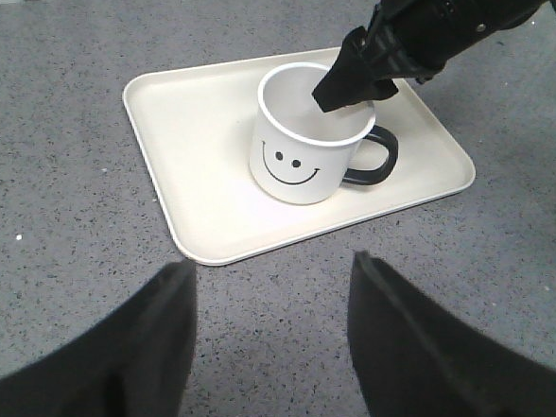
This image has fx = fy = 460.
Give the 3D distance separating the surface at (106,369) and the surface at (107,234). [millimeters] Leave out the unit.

308

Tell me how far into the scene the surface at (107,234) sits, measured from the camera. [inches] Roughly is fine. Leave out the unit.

14

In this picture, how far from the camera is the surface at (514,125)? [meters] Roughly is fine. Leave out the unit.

0.53

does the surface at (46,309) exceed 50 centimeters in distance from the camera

no

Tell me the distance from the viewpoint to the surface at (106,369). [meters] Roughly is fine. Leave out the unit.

0.07

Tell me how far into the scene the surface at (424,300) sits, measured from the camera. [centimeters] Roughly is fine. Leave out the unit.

9

